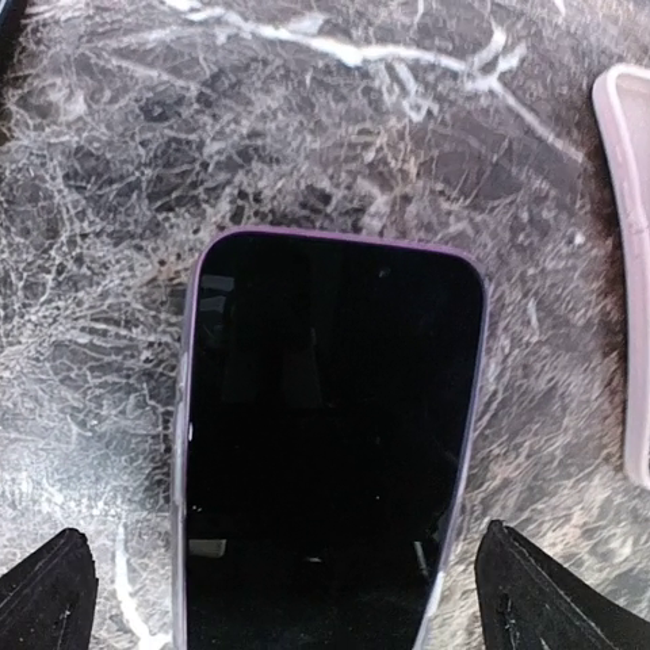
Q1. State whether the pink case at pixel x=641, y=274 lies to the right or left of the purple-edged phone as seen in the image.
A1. right

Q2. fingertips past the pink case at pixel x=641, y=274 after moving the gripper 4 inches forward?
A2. yep

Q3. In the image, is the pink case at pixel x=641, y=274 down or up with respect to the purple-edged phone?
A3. up

